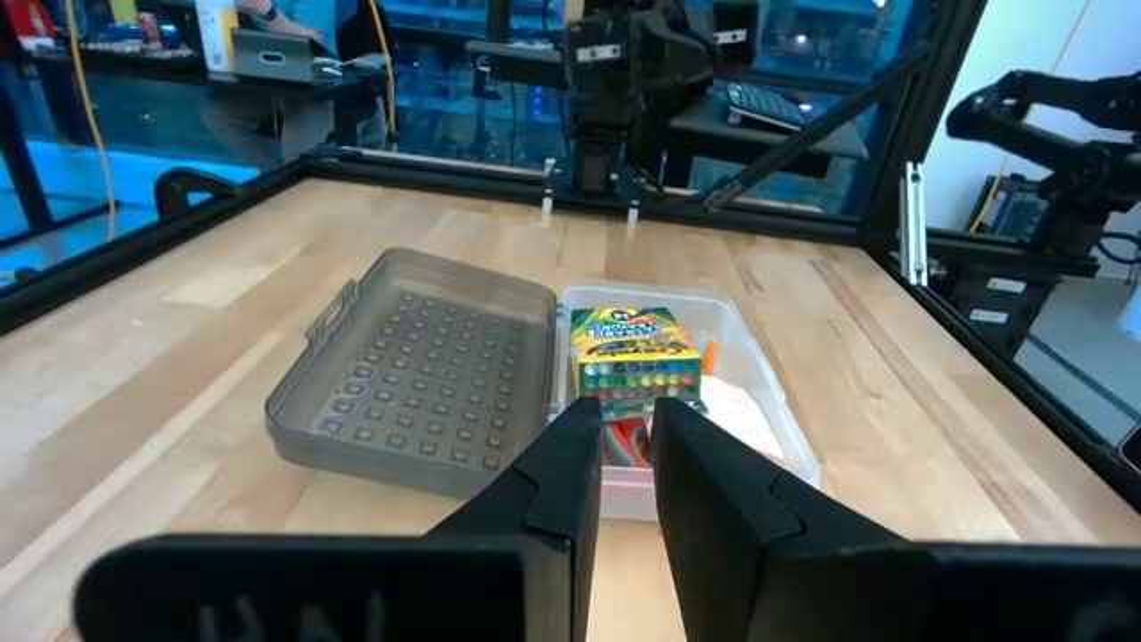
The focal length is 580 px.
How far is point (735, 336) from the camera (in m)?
0.415
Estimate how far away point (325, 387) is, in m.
0.328
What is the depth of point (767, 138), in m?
1.113
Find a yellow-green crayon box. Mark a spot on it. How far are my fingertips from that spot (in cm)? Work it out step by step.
Where the fingertips would meet: at (629, 427), depth ≈ 11.0 cm
Yellow-green crayon box: at (635, 357), depth ≈ 33.3 cm
Ahead = object depth - fingertip depth = 33.3 - 11.0 = 22.3 cm
Right of the fingertips ≈ 2.4 cm
Down from the fingertips ≈ -0.1 cm
Total distance = √(ahead² + right² + down²) = √(22.3² + 2.4² + (-0.1)²) = 22.4 cm
